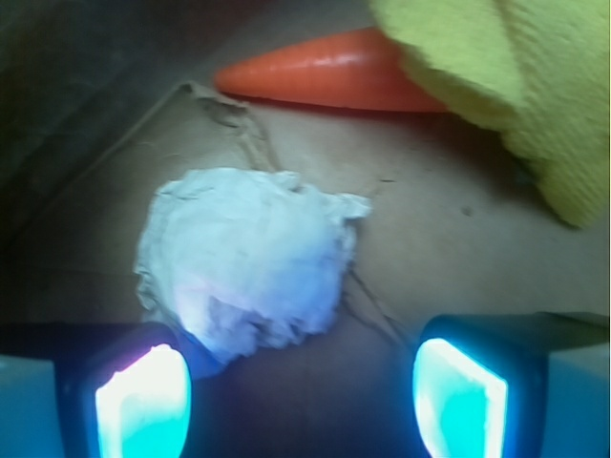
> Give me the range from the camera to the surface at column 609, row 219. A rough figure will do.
10 cm
